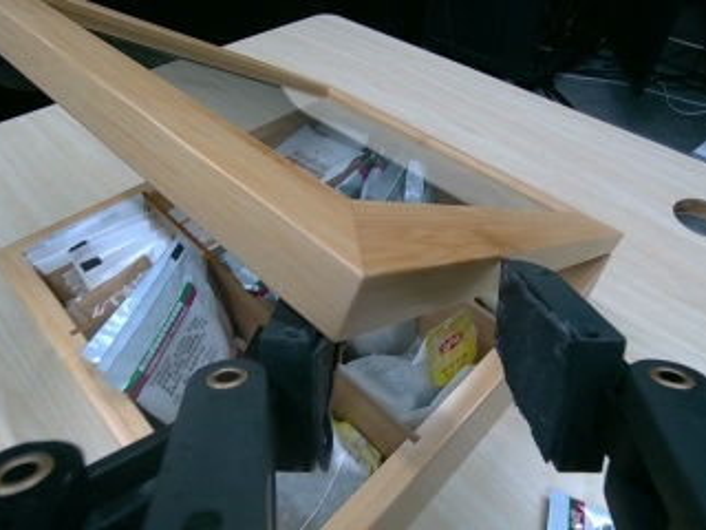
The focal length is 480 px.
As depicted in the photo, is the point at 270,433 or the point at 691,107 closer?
the point at 270,433

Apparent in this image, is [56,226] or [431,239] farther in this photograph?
[56,226]

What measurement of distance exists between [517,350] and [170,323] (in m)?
0.171

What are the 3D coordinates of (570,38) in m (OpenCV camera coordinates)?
(0.833, -0.866, 1.784)

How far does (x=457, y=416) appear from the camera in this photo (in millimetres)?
186

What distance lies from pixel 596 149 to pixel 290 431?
1.530 ft

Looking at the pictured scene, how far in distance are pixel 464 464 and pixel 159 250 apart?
0.202 m

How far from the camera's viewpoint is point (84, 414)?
0.272 metres

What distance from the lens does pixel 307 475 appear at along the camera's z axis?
7.67 inches

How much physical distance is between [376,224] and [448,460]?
0.154m

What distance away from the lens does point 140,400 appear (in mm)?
199

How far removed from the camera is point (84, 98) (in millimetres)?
130

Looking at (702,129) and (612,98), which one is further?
(612,98)

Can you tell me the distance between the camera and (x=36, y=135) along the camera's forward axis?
0.465 m

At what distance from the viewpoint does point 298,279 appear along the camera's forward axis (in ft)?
0.262

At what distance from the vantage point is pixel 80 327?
0.222m

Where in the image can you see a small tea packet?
(572,515)

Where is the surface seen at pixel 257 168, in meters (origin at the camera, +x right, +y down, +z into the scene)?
(-0.019, -0.019, 0.095)
